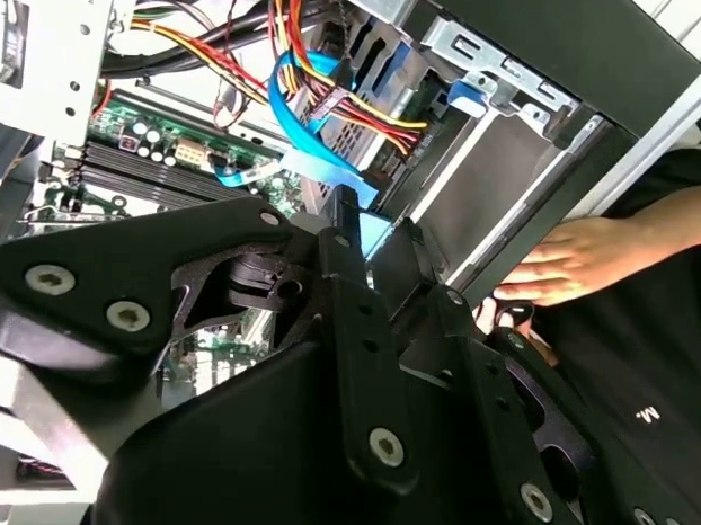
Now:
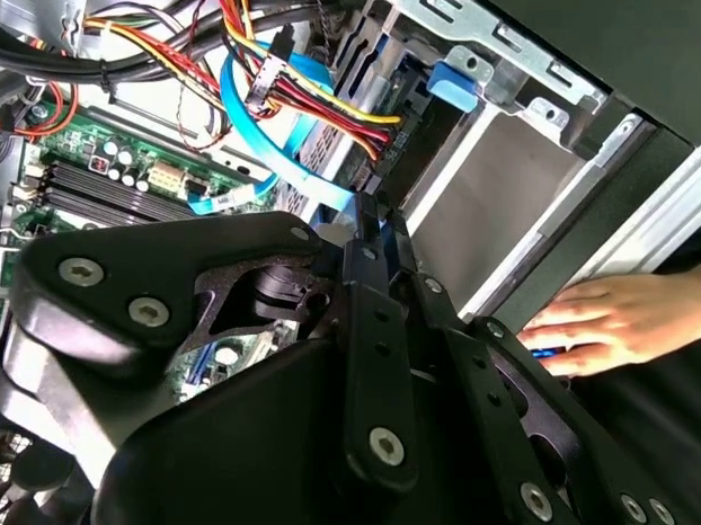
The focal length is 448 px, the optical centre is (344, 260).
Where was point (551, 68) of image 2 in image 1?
[541, 87]
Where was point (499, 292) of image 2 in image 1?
[493, 247]
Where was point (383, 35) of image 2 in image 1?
[402, 43]
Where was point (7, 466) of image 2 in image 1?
hidden
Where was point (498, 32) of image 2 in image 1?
[505, 64]
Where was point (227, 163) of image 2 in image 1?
[242, 136]
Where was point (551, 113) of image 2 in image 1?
[537, 113]
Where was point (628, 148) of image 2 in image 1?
[592, 139]
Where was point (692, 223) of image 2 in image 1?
[638, 170]
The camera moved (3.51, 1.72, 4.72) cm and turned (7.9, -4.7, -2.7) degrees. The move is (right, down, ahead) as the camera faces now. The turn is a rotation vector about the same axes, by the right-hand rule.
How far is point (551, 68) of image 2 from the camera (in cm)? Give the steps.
In image 1: (541, 87)
Lens distortion: small
Without the rotation = (541, 87) rotated by (-7.9, 4.7, 2.7) degrees = (584, 160)
Parallax in y = 160 - 68 = 92 px
Pixels from centre = 160 - 260 = -100 px
Depth = (focal length * move down - pixels from centre * move ahead) / parallax = (448 * 1.72 - (-100) * 4.72) / 92 = (770.56 - (-472)) / 92 = 1242.56 / 92 = 13.5 cm
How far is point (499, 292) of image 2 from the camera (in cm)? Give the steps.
In image 1: (493, 247)
Lens distortion: small
Without the rotation = (493, 247) rotated by (-7.9, 4.7, 2.7) degrees = (535, 318)
Parallax in x = 535 - 499 = 36 px
Pixels from centre = 535 - 344 = 191 px
Depth = (focal length * move right - pixels from centre * move ahead) / parallax = (448 * 3.51 - 191 * 4.72) / 36 = (1572.48 - 901.52) / 36 = 670.96 / 36 = 18.6 cm
